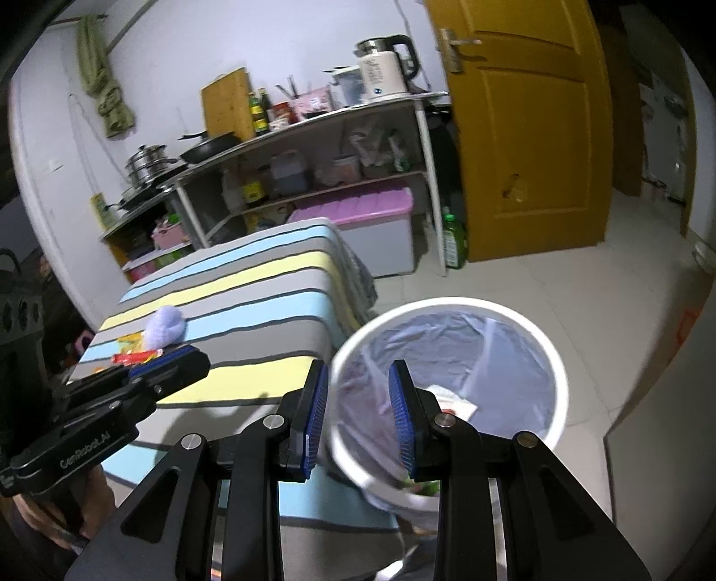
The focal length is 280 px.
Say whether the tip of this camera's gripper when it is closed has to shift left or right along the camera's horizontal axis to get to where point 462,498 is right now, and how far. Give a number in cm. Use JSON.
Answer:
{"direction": "right", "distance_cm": 2.3}

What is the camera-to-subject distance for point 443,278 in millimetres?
1110

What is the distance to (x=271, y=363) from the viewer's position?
0.26 meters

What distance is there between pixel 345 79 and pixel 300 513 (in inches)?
48.20

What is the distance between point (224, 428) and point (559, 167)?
132.0 centimetres

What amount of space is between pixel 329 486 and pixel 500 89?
45.40 inches

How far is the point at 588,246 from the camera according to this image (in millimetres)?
1016

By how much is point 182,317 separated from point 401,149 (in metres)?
1.08

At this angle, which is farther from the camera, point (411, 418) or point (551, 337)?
point (551, 337)

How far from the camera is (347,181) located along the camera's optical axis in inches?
45.69

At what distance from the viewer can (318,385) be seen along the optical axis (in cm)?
10.1

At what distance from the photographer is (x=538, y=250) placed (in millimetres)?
1060

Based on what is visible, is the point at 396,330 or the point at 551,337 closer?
the point at 396,330

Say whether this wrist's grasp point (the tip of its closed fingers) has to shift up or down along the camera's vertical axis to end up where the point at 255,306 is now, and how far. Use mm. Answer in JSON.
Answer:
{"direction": "up", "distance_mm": 29}

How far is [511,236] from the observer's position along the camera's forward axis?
1036 mm

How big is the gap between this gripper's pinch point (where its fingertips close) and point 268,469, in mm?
75

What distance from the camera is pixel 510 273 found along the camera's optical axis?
102.2 centimetres

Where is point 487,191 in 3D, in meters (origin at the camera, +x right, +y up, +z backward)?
(0.514, 0.423, -0.926)

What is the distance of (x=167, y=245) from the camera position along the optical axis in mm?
1079

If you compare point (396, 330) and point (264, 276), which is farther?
point (264, 276)

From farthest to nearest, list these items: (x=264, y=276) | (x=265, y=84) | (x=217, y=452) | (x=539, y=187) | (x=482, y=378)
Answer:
(x=265, y=84) > (x=539, y=187) > (x=264, y=276) > (x=482, y=378) > (x=217, y=452)

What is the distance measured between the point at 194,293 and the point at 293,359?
288mm

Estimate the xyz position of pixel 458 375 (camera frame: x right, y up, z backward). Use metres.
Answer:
(0.154, -0.112, -0.383)

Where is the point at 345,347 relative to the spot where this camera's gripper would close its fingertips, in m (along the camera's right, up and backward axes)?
(-0.013, -0.016, -0.176)

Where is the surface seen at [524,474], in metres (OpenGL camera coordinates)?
(0.044, -0.046, -0.051)

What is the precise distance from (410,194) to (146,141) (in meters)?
1.67

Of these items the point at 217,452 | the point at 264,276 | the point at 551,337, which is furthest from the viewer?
the point at 551,337
